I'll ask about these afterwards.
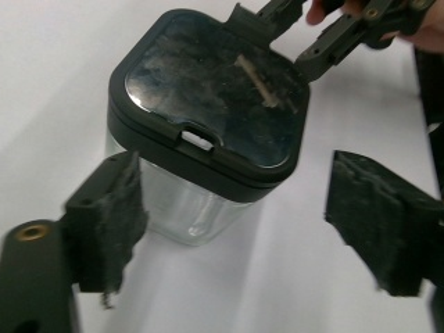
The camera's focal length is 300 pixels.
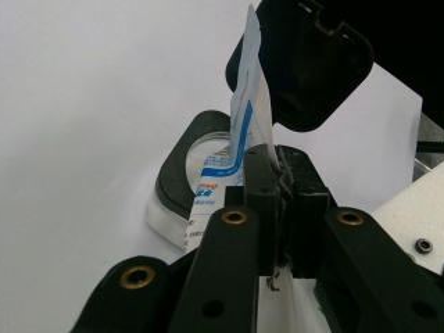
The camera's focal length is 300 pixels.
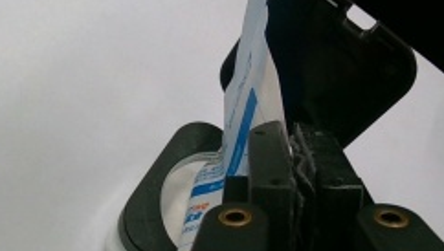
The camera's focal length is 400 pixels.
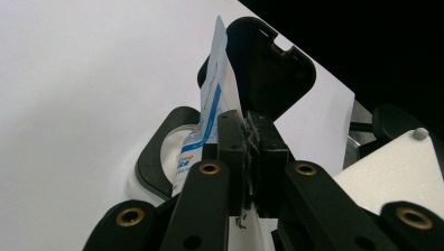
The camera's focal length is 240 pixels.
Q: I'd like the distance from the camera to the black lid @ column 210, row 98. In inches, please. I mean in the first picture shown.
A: 4.4 inches
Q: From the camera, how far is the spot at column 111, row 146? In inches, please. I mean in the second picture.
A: 10.1 inches
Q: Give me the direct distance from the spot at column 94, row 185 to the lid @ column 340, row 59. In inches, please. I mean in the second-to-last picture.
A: 6.5 inches
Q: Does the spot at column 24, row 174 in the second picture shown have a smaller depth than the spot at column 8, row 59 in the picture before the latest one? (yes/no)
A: Yes
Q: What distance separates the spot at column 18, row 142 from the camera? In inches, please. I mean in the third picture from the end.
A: 9.2 inches
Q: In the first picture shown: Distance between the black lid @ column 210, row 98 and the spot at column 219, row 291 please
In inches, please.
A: 4.2 inches
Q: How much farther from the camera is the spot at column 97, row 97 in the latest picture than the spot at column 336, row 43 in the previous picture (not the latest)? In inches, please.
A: 3.3 inches
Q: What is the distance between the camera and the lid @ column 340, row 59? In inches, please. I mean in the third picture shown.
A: 6.7 inches
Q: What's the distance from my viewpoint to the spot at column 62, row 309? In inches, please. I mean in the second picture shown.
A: 7.9 inches
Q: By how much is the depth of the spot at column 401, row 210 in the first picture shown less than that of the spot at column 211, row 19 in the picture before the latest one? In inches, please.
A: 11.2 inches
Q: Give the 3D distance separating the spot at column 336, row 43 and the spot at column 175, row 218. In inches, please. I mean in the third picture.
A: 4.1 inches
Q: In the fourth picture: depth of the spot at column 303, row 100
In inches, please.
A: 15.9 inches
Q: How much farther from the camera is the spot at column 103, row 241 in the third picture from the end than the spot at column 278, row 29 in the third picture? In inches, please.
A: 2.0 inches
